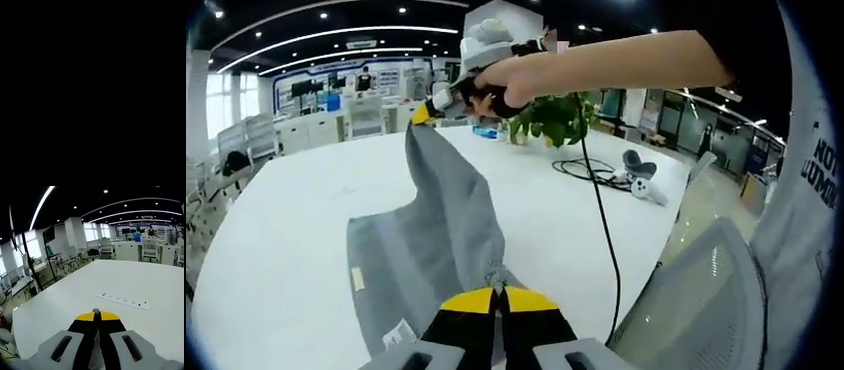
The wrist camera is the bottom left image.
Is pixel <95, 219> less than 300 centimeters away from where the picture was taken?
no
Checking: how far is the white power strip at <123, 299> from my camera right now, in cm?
37.5 centimeters
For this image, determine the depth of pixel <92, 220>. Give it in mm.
4768 millimeters
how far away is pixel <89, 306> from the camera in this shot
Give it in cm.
38.7 centimeters
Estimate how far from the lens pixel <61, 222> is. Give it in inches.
156.3 inches
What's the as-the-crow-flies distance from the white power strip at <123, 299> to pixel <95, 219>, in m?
5.986 meters
